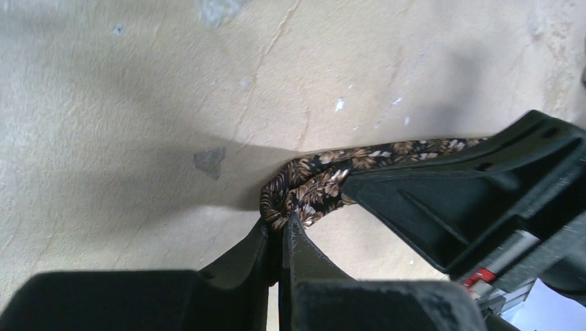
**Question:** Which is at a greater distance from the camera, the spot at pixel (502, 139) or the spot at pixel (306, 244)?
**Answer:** The spot at pixel (502, 139) is farther.

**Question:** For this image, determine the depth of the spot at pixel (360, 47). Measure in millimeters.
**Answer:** Somewhere near 175 mm.

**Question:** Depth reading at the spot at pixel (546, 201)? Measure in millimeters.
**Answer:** Looks like 145 mm.

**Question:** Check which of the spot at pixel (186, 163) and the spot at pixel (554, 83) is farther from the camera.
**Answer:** The spot at pixel (554, 83) sits farther back.

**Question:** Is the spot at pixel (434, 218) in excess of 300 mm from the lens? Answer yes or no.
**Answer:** no

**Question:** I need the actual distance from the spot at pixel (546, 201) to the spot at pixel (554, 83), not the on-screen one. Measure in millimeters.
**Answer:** ~314 mm

